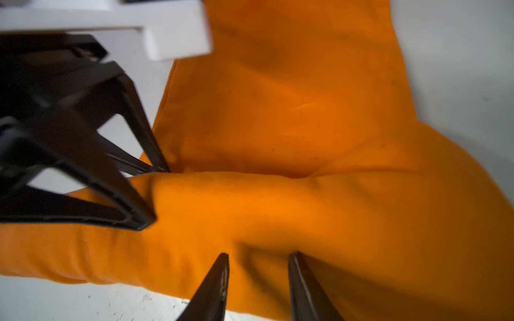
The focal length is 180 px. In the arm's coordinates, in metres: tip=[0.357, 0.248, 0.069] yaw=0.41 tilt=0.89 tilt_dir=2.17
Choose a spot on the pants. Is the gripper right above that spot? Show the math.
Pants: pixel (258, 277)
Spot straight below the gripper: (261, 260)
Offset right in the image ≈ -0.002 m
Offset up in the image ≈ -0.008 m
Image right, in the arm's axes = (cos(yaw), sin(yaw)) = (cos(0.41), sin(0.41)) = (0.917, 0.399)
Image up, in the arm's axes = (-sin(yaw), cos(yaw)) = (-0.399, 0.917)
Move = offset right × image right + offset up × image up = -0.002 × (0.917, 0.399) + (-0.008) × (-0.399, 0.917) = (0.001, -0.008) m
Target = tip + move = (0.357, 0.248) + (0.001, -0.008) = (0.358, 0.240) m
Length of the move = √(0.001² + (-0.008)²) = 0.008 m
Lined up (within 0.02 m)? 0.008 < 0.02, so yes
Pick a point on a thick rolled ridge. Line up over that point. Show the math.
Thick rolled ridge: pixel (278, 205)
Spot straight below the gripper: (261, 260)
Offset right in the image ≈ 0.012 m
Offset up in the image ≈ 0.027 m
Image right, in the arm's axes = (cos(yaw), sin(yaw)) = (cos(0.41), sin(0.41)) = (0.917, 0.399)
Image up, in the arm's axes = (-sin(yaw), cos(yaw)) = (-0.399, 0.917)
Move = offset right × image right + offset up × image up = 0.012 × (0.917, 0.399) + 0.027 × (-0.399, 0.917) = (0.000, 0.030) m
Target = tip + move = (0.357, 0.248) + (0.000, 0.030) = (0.357, 0.278) m
Length of the move = √(0.000² + 0.030²) = 0.030 m
Lined up to begin with (within 0.02 m)? 0.030 ≥ 0.02, so no
